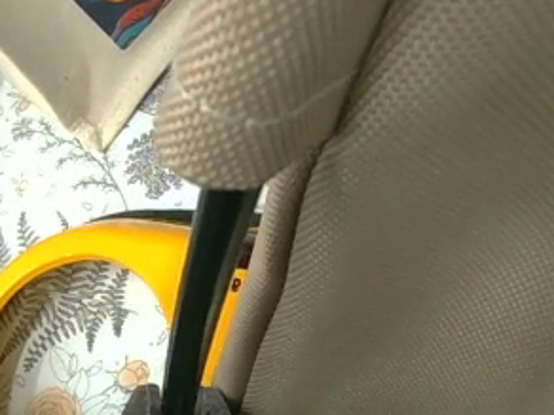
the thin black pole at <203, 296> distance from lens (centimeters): 9.7
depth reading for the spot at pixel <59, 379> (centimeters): 38.9
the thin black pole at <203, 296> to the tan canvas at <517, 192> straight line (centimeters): 4.6
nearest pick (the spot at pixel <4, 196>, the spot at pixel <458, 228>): spot at pixel <458, 228>
